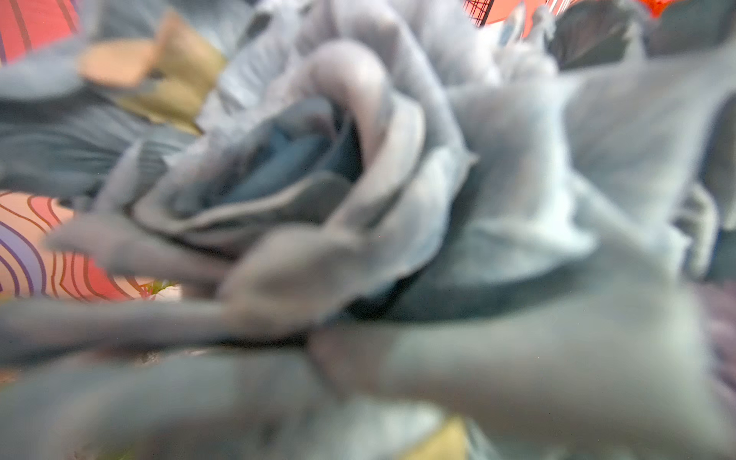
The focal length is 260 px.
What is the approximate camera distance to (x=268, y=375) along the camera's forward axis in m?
0.055

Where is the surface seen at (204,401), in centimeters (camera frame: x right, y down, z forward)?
(-3.5, 3.5, 5.5)

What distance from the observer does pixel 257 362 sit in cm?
5.7

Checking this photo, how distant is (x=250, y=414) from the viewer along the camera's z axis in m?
0.052

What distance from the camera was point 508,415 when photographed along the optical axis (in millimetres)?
44

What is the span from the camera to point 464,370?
0.048 meters

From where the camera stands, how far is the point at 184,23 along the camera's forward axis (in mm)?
57

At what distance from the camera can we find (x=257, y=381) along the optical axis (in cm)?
5.4

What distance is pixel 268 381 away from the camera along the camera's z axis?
5.4 centimetres

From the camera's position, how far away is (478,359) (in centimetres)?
4.8
